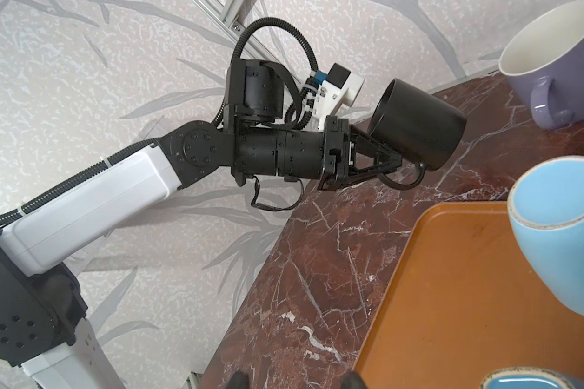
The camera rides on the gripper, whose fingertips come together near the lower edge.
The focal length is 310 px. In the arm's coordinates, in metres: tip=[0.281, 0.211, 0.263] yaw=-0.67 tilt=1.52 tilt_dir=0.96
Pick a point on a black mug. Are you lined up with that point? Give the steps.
Black mug: pixel (416, 127)
Going straight down, the gripper lands: below the image
Offset right in the image: about 0.084 m
Offset up in the image: about 0.311 m
Image right, in the arm's axes = (cos(yaw), sin(yaw)) = (cos(-0.67), sin(-0.67)) = (0.784, -0.621)
Image up, in the arm's axes = (-sin(yaw), cos(yaw)) = (0.621, 0.784)
Move = offset right * image right + offset up * image up = 0.084 * (0.784, -0.621) + 0.311 * (0.621, 0.784) = (0.259, 0.192) m
Target = tip + move = (0.281, 0.211) + (0.259, 0.192) = (0.540, 0.403) m
Distance to move = sqrt(0.259^2 + 0.192^2) = 0.322 m
Lined up (within 0.02 m)? 0.322 >= 0.02, so no
